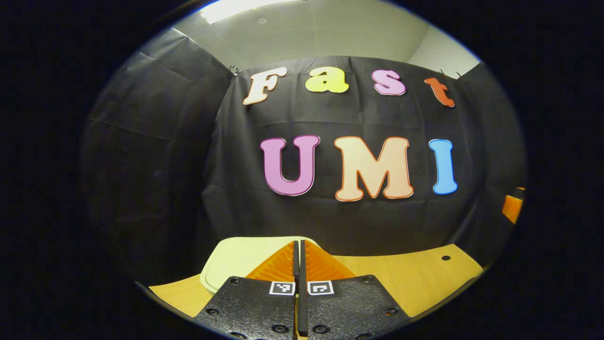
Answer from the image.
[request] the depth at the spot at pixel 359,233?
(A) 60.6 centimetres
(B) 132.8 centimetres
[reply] A
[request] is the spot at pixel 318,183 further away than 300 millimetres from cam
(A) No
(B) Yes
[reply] B
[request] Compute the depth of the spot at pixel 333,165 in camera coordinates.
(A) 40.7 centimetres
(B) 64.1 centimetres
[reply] B
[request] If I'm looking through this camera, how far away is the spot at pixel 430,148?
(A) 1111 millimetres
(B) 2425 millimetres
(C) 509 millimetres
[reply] C
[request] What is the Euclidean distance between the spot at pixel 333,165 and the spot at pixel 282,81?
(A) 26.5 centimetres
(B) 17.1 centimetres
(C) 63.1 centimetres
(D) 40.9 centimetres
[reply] C
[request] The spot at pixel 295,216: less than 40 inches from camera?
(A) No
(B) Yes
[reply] B
